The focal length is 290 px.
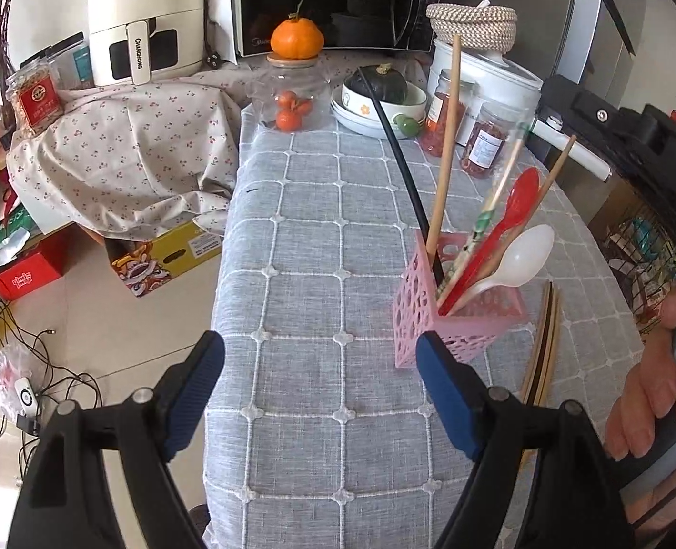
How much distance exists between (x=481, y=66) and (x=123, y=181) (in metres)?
0.65

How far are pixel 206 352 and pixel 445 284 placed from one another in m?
0.17

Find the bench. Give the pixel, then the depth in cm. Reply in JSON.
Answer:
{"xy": [313, 293], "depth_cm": 28.1}

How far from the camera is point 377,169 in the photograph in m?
0.40

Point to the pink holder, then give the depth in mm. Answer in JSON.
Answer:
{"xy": [456, 322], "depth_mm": 169}

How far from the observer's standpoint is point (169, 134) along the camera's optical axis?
1.358 ft

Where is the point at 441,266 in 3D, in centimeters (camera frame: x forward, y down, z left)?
(21.3, -0.5, -7.8)

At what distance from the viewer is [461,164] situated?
1.443 ft

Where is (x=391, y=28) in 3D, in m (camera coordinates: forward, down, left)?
(0.454, -0.519, -0.125)

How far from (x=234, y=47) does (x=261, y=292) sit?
433mm

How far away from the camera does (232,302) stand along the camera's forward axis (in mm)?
267

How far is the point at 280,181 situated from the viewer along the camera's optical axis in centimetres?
36.5

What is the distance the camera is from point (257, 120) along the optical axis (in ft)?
1.45

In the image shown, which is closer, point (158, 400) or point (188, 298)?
point (158, 400)

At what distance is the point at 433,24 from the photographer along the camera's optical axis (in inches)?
13.99

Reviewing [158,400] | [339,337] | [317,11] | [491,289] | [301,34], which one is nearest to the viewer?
[158,400]

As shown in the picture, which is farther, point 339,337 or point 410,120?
point 410,120

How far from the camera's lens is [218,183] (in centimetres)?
54.3

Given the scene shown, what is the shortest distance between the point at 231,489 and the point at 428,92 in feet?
2.14
